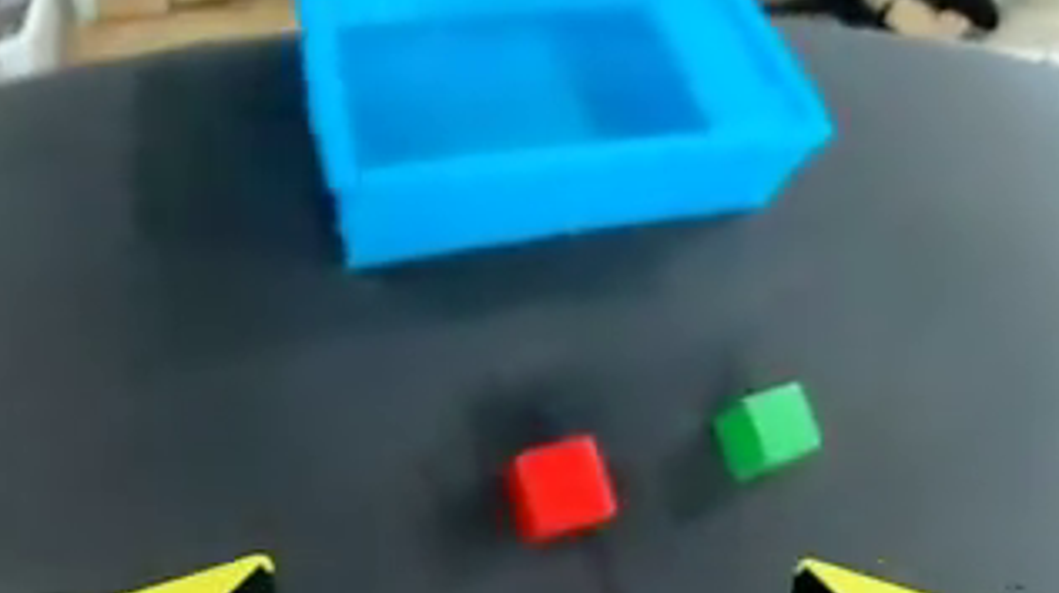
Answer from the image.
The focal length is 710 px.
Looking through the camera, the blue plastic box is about 0.371 m away.
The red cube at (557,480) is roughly 0.035 m across.
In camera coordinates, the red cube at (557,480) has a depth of 0.251 m.
